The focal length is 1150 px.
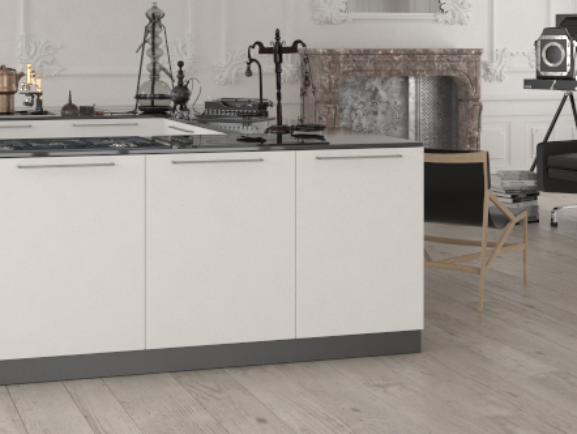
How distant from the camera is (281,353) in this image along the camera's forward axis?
191 inches

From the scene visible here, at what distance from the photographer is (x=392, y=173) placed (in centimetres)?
492

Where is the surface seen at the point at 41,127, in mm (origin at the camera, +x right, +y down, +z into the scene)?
(-1378, -488, 6361)

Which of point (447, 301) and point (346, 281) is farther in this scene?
point (447, 301)

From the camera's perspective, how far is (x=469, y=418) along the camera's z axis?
4256mm

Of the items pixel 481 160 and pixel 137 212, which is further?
pixel 481 160

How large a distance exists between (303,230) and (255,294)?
0.33 meters

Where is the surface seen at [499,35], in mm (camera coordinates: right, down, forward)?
(1924, -1656, 10703)

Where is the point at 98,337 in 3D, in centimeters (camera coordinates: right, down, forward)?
(-74, 47, 455)

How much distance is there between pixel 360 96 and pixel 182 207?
5.98 m

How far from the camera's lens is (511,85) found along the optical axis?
426 inches

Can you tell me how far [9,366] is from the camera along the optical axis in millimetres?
4444

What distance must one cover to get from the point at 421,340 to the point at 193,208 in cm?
117

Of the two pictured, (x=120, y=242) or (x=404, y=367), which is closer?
(x=120, y=242)

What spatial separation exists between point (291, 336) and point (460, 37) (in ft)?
20.6

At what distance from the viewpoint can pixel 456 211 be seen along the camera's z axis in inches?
237

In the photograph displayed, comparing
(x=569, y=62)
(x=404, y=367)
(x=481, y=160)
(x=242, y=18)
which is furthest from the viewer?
(x=242, y=18)

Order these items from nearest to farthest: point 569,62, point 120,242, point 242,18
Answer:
1. point 120,242
2. point 569,62
3. point 242,18

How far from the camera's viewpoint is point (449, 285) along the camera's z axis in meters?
6.45

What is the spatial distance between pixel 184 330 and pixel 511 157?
6.76 metres

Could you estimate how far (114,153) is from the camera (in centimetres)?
447

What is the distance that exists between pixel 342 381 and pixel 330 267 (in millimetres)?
477

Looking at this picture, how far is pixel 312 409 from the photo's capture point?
14.1 feet
